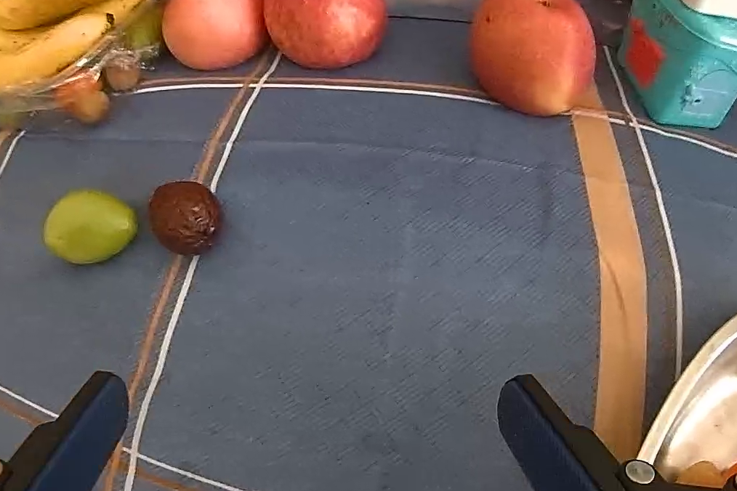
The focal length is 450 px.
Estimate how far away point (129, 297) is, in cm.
21.0
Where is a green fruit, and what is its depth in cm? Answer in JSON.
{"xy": [89, 226], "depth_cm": 20.4}
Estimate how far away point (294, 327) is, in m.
0.19
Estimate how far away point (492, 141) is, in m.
0.22
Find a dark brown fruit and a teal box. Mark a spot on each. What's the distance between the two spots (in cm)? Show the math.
Dark brown fruit: pixel (182, 209), depth: about 20.1 cm
Teal box: pixel (666, 39), depth: about 17.3 cm
Offset in the image plane: about 28.1 cm
Depth offset = 20.1 - 17.3 = 2.8 cm
Straight-line distance = sqrt(offset in the image plane^2 + depth offset^2) = sqrt(28.1^2 + 2.8^2) = 28.2 cm
